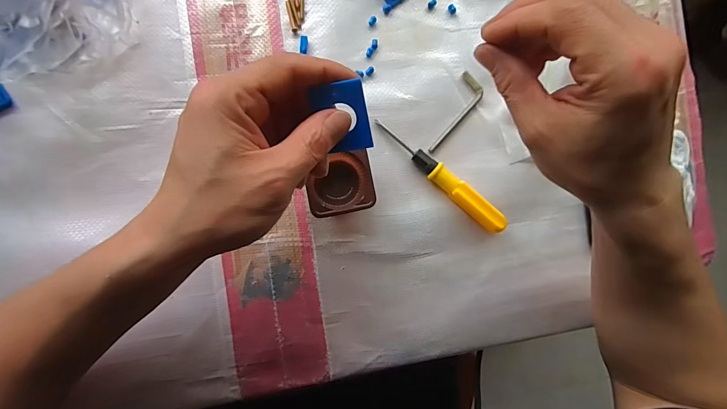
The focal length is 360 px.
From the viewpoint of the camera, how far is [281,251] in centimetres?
30.0

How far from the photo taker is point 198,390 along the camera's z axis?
0.940ft

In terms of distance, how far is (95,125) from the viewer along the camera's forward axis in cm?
28.8

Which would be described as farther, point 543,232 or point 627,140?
point 543,232

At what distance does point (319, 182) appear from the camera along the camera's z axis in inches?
12.21

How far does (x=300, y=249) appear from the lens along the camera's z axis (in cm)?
30.3

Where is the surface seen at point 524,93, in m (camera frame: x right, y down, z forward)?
(0.089, -0.061, 0.200)

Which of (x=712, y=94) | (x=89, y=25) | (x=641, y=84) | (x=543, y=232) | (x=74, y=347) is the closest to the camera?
(x=641, y=84)

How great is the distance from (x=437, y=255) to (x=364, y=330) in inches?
3.62

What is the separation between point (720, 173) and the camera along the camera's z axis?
138.9cm

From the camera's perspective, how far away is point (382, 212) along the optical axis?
1.044ft

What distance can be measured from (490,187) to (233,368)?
10.79 inches

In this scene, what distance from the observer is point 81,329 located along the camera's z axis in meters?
0.198

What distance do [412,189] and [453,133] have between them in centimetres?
6.5

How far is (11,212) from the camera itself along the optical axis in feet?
0.919

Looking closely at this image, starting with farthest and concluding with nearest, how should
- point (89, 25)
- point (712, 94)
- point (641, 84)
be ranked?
1. point (712, 94)
2. point (89, 25)
3. point (641, 84)

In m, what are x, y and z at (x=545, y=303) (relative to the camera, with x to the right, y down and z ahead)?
(0.171, 0.094, 0.337)

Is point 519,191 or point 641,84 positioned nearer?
point 641,84

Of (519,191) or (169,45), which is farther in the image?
(519,191)

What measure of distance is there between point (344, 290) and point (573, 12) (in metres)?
0.242

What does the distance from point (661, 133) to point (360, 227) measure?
0.210 m

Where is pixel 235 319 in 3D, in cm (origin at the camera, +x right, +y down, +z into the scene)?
(-10.6, 9.5, 29.5)

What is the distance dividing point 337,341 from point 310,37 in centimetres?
26.3
